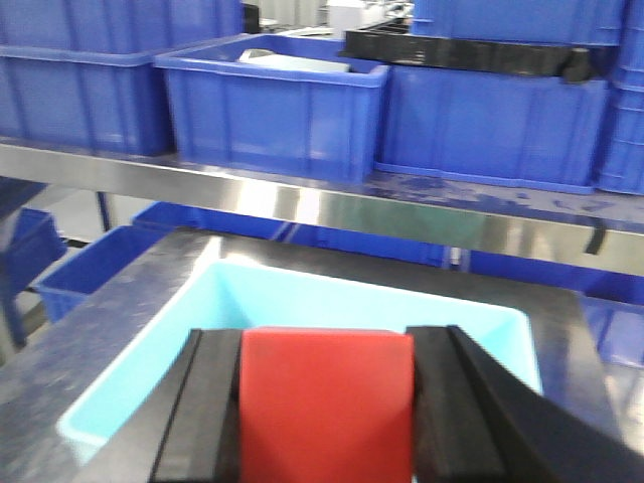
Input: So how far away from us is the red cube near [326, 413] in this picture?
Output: 9.9 cm
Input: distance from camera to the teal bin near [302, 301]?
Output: 51.9 cm
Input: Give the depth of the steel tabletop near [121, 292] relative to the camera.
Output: 64.7 cm
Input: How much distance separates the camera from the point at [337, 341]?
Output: 10.0 cm
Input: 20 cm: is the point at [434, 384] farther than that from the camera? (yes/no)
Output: No
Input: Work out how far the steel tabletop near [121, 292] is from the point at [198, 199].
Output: 19.7 cm
